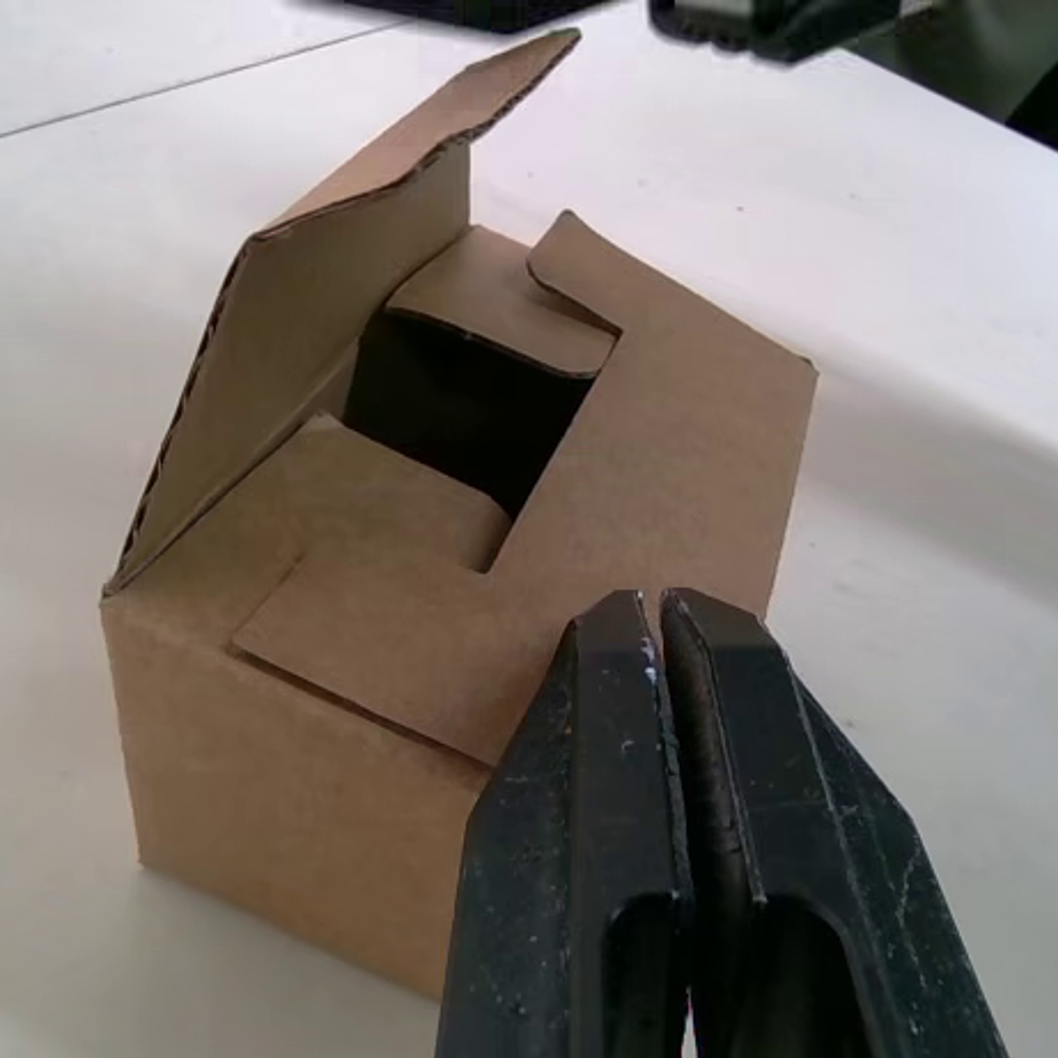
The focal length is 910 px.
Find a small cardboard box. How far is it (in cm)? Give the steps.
Pixel: (405, 361)
Edge pixels: (140, 853), (641, 264)
Span in the image = √((641 - 140)² + (853 - 264)²) = 773 px
True span ≈ 12.3 cm
Depth = focal length × true span / span in the image = 910 × 12.3 / 773 = 14.5 cm
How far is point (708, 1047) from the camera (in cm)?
6.2
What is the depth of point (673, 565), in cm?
11.6
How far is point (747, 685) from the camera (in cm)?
7.3
